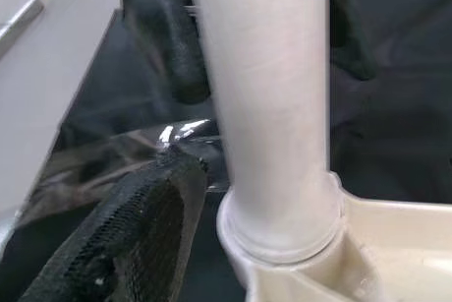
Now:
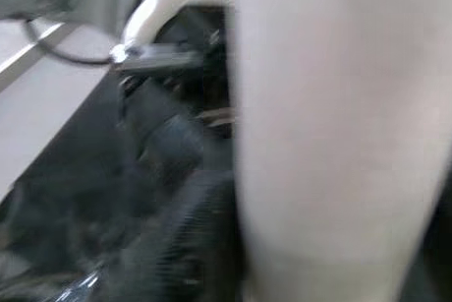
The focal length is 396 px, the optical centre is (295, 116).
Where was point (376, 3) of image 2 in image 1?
out of view
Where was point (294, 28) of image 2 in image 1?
out of view
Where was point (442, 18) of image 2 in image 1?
out of view
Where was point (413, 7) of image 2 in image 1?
out of view
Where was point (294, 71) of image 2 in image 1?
out of view
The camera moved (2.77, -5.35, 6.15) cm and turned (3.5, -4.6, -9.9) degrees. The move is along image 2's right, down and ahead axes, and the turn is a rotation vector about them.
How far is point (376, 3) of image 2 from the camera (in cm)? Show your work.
In image 1: out of view, so can't triangulate
Depth by eye ≈ 5.1 cm
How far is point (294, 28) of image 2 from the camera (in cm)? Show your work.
In image 1: out of view, so can't triangulate
Depth by eye ≈ 5.3 cm
